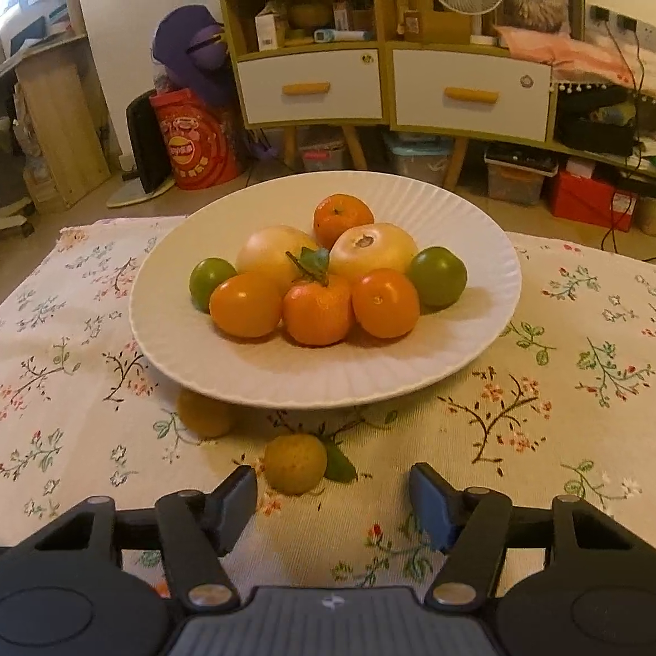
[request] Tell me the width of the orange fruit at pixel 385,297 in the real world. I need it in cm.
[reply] 3.0 cm
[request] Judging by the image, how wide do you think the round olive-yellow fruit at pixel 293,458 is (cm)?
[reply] 2.6 cm
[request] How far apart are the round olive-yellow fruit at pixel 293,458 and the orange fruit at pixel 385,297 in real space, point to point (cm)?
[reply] 7.9 cm
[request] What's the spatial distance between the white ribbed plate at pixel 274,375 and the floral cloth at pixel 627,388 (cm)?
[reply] 18.1 cm
